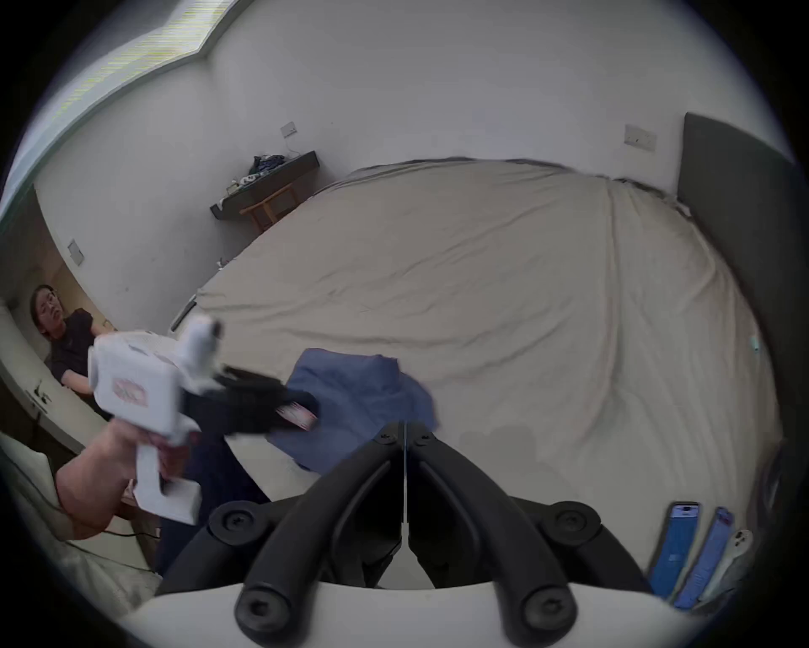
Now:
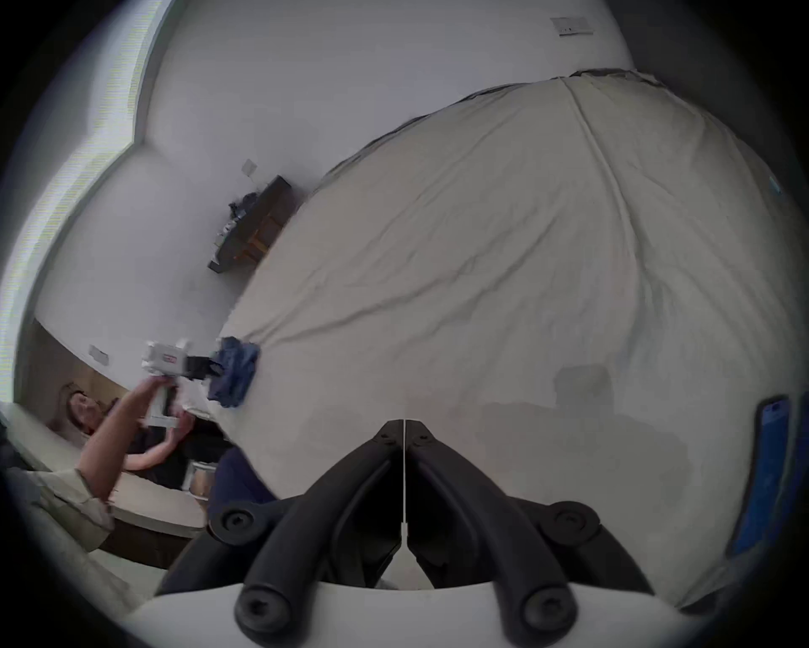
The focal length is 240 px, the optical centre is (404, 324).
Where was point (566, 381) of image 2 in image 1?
[529, 451]
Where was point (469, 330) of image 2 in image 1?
[468, 392]
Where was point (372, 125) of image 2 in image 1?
[421, 145]
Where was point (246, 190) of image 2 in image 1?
[276, 151]
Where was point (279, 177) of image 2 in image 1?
[313, 153]
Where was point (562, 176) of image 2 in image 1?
[576, 287]
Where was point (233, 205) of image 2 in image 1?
[258, 159]
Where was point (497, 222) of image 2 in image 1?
[513, 309]
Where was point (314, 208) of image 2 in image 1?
[339, 202]
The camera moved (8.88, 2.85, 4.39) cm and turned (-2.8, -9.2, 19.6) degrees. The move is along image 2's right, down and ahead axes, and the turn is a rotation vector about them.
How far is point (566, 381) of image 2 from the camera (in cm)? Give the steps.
Same point in image 1: (529, 451)
Lens distortion: too large to triangulate
Depth by eye ~ 17.0 cm
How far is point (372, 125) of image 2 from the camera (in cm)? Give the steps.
Same point in image 1: (421, 145)
Lens distortion: too large to triangulate
Depth by eye ~ 103.1 cm
